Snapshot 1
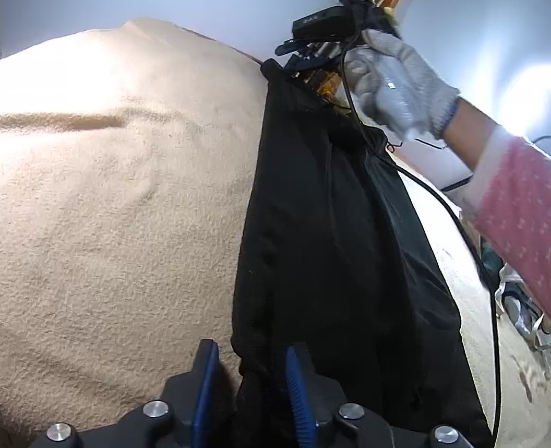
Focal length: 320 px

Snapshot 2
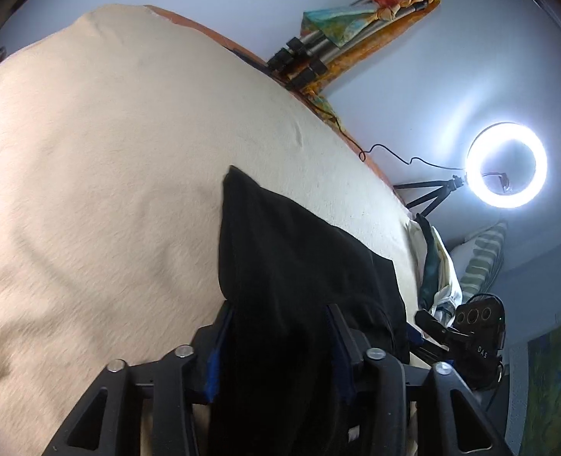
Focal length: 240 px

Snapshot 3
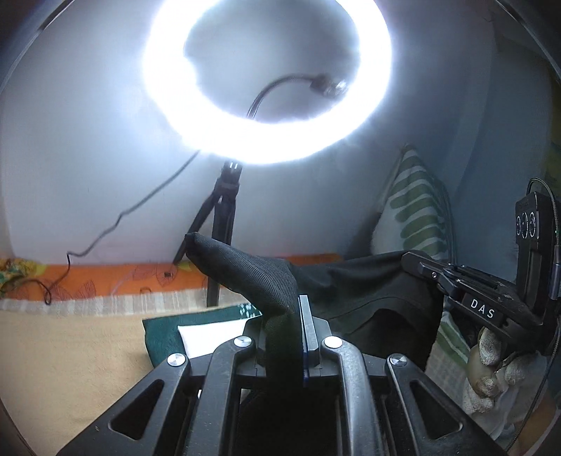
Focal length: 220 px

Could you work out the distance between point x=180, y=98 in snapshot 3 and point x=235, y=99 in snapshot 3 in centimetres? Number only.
6.3
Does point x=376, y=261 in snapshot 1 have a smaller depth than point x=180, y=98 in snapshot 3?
no
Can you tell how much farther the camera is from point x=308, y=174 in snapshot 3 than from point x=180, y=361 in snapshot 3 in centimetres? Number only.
32.4
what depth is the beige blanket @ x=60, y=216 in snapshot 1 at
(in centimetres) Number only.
11.8
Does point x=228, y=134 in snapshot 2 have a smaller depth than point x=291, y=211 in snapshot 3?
yes
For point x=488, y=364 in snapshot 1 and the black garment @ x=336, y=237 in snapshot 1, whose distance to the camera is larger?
point x=488, y=364 in snapshot 1
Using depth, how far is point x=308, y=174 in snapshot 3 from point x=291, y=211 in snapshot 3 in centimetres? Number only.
8.0
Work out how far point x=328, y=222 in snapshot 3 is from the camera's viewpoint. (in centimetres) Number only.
51.0
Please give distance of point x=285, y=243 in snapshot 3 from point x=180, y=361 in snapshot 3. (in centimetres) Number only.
40.3
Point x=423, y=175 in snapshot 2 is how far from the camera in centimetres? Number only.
53.1
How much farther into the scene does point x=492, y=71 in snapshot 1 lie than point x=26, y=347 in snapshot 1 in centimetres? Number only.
42.9
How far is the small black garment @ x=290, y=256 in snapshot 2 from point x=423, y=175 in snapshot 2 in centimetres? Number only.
55.0
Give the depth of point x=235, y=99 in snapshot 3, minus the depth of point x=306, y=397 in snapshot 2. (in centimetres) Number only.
9.0
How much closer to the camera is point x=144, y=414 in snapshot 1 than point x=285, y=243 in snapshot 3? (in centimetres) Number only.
39.8
